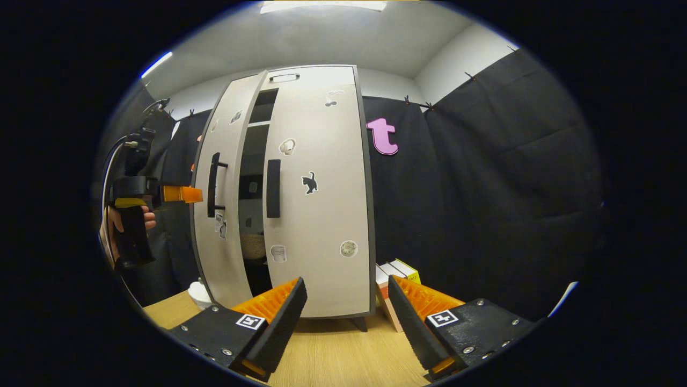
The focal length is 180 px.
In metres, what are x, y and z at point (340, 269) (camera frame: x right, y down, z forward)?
(-0.009, 0.192, 0.376)

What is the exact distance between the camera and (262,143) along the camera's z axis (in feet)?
1.954

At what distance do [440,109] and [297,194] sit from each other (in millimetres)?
1091

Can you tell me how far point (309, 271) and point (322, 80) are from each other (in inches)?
25.73

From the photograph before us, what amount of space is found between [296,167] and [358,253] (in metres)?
0.277

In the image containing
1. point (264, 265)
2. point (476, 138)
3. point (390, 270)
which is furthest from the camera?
point (476, 138)

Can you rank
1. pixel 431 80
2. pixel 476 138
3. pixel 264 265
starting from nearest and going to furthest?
pixel 264 265 < pixel 476 138 < pixel 431 80

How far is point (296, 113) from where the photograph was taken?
41.1 cm

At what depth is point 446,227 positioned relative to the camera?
84.7 cm

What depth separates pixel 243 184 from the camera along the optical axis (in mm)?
672

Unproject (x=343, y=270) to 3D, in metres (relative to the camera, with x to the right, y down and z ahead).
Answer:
(-0.002, 0.196, 0.377)

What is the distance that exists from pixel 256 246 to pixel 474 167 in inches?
38.59

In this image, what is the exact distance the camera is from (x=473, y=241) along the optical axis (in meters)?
0.662

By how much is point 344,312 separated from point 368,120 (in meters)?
1.063

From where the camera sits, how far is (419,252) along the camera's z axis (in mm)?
830

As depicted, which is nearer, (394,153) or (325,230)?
(325,230)

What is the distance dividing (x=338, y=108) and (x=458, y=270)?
40.32 inches

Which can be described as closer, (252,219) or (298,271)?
(298,271)

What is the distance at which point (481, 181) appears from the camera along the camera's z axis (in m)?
0.637

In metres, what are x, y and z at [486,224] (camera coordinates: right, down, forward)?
(0.679, 0.143, 0.598)

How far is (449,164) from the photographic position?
2.771 feet

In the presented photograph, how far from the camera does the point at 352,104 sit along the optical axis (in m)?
0.435

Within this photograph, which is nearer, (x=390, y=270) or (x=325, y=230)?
(x=325, y=230)
